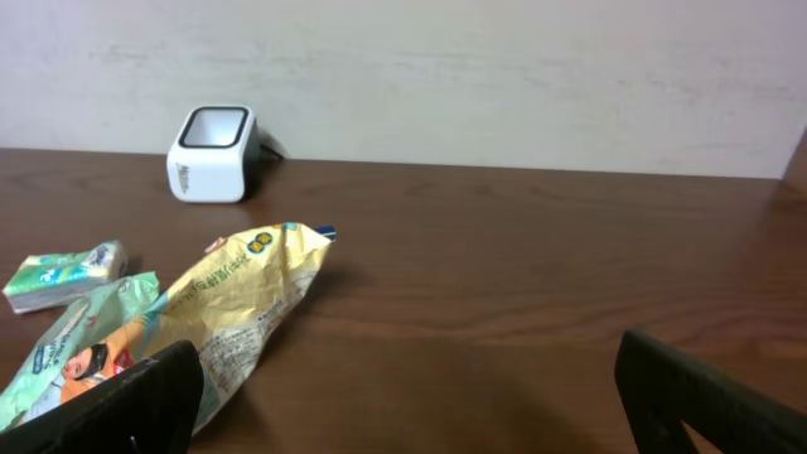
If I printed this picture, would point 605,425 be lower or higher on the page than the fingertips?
Lower
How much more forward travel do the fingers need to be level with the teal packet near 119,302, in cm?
Roughly 16.8 cm
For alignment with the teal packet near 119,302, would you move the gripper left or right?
Left
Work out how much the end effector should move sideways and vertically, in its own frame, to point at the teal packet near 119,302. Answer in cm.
Left 20.2 cm / down 10.0 cm
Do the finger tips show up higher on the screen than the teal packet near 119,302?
No
